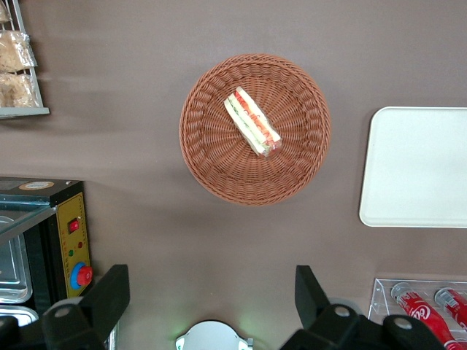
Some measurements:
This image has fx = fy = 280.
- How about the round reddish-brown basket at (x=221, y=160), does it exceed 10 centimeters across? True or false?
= True
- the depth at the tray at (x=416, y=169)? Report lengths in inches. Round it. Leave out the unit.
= 24
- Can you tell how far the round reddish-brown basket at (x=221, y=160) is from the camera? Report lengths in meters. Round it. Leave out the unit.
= 0.61
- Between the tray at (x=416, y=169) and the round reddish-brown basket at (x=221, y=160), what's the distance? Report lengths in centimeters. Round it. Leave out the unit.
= 42
